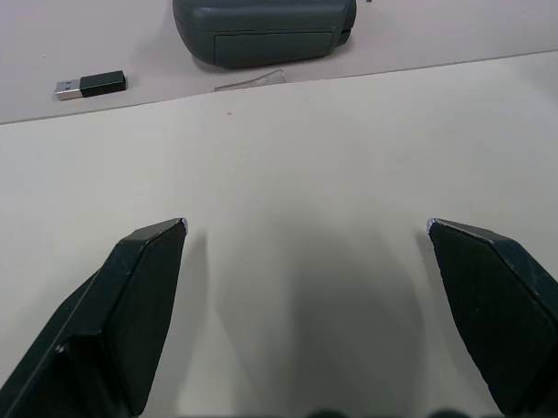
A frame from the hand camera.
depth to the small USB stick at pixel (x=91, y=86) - 0.166 meters
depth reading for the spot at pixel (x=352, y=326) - 0.097 meters
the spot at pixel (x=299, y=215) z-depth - 0.117 meters
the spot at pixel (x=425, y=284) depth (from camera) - 0.105 meters
